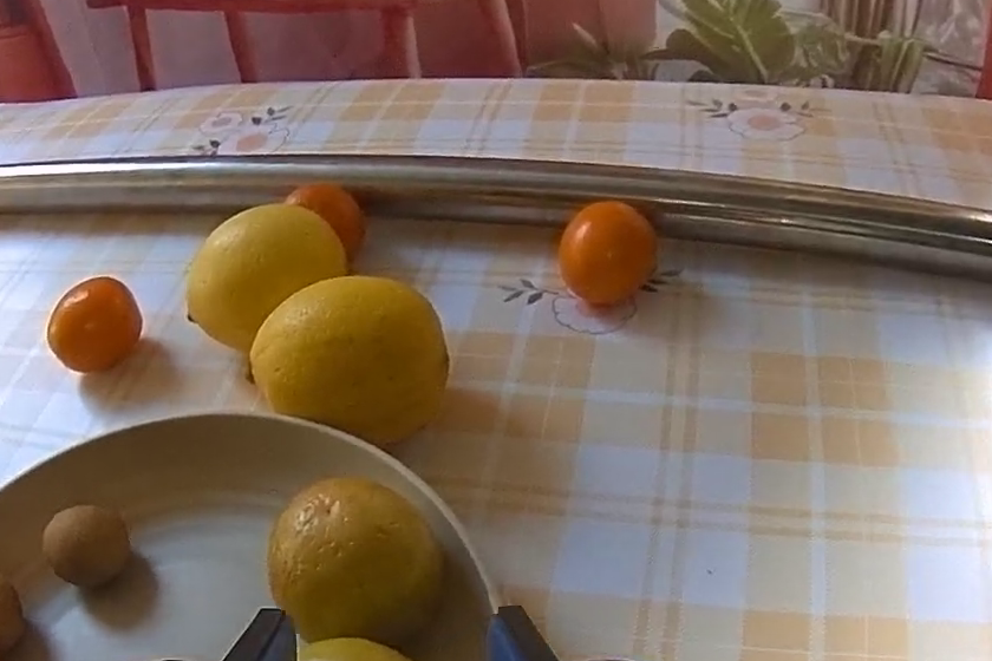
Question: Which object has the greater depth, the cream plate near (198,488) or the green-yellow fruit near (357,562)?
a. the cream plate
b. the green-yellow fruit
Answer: a

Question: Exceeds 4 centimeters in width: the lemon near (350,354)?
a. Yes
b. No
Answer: a

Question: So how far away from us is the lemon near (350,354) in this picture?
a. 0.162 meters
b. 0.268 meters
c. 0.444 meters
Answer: b

